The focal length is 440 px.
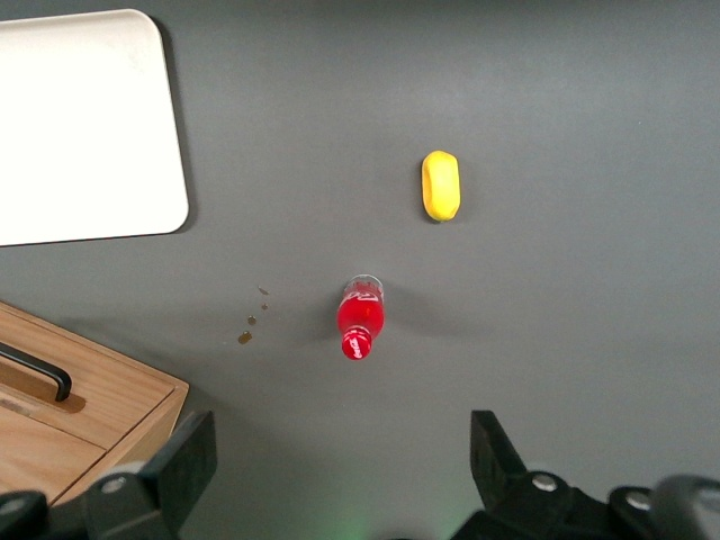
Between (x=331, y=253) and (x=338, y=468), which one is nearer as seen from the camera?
(x=331, y=253)

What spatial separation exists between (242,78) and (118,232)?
25.9 cm

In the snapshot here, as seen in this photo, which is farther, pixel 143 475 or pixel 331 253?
pixel 331 253

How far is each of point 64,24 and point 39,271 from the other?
1.045ft

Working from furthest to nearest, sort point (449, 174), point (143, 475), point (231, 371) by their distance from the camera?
point (231, 371) → point (449, 174) → point (143, 475)

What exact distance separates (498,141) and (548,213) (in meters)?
0.11

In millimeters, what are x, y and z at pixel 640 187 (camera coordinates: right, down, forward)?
(347, -105, 542)

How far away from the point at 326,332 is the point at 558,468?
15.53 inches

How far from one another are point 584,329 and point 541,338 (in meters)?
0.06

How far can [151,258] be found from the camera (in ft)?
1.90

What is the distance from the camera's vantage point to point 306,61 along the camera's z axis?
52.1 centimetres

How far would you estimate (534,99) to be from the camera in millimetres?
524

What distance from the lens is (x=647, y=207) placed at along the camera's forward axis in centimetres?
54.7

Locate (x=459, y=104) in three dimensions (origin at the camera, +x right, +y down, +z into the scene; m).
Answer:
(0.115, -0.203, 0.527)

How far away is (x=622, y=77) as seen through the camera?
1.692 ft

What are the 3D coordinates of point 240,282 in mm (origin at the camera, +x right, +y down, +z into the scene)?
(-169, 17, 584)

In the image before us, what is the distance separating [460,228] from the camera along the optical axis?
0.56 metres

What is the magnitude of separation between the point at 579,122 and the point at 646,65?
0.10m

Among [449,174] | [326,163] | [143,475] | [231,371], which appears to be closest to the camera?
[143,475]

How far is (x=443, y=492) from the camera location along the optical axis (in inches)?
25.28

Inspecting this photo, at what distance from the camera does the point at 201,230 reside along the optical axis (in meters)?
0.57

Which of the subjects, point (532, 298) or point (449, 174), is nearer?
point (449, 174)

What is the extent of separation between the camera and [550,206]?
1.805ft
